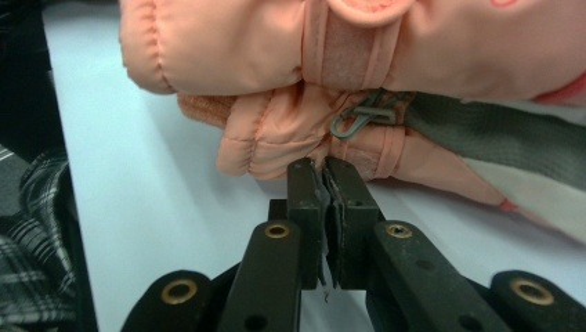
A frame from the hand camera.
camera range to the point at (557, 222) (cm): 9
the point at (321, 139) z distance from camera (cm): 10
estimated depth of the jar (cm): no jar in view
